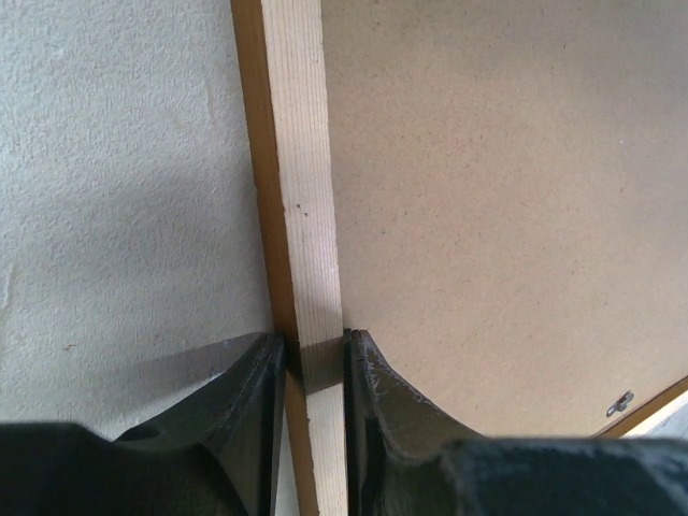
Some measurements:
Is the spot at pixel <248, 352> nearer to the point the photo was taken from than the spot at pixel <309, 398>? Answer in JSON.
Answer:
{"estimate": true}
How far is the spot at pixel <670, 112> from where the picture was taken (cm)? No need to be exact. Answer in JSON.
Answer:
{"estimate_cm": 21}
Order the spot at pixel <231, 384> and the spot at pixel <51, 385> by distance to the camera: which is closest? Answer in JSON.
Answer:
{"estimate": "spot at pixel <231, 384>"}
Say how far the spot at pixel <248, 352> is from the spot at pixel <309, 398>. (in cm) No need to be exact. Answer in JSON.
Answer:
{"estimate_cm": 4}
